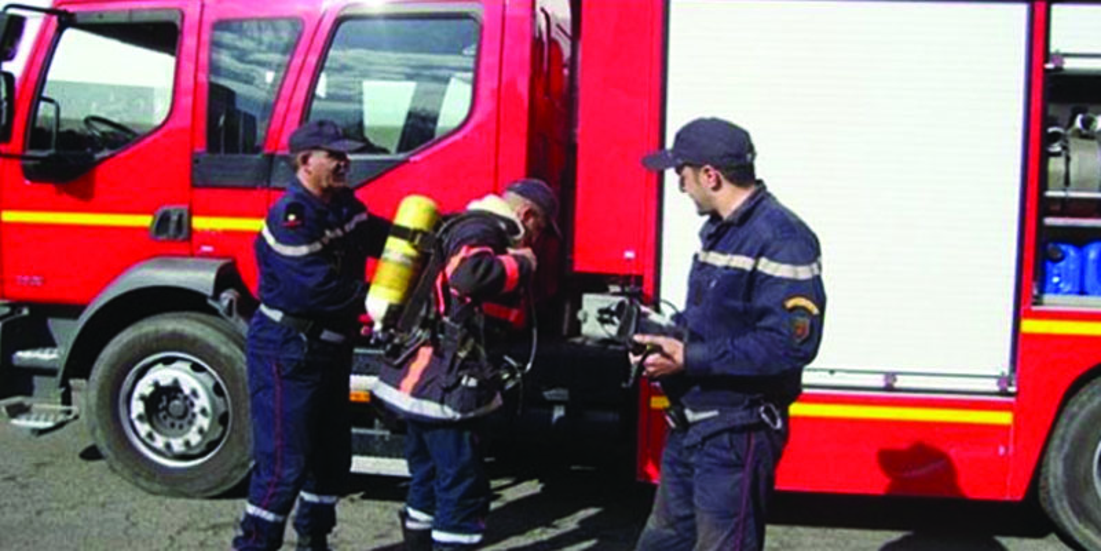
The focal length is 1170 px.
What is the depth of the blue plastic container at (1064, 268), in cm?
481.2
